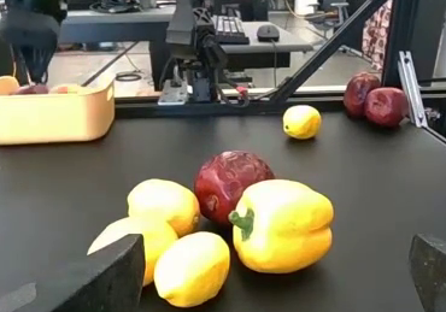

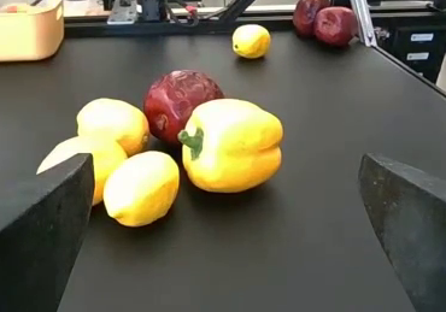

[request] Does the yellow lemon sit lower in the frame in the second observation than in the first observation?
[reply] no
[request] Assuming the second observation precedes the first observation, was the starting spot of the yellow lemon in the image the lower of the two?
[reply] no
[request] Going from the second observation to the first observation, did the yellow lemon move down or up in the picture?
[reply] down
